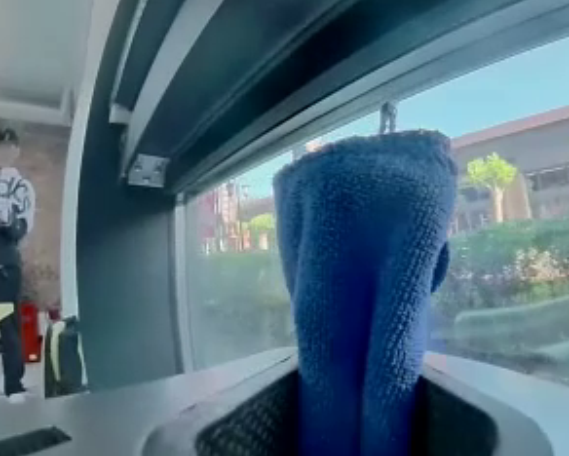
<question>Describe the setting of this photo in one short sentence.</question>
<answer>It is an indoor spot beside a large window that looks out on greenery.</answer>
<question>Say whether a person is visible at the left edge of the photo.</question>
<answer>Yes, one is</answer>
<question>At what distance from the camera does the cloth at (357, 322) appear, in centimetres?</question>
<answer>7.3</answer>
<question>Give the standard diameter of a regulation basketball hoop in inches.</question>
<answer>18 inches</answer>
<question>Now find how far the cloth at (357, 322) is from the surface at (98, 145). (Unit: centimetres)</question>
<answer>38.0</answer>
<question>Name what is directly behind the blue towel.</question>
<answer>A large window</answer>
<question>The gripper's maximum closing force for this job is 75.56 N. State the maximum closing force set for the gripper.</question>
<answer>The maximum closing force is 75.56 N.</answer>
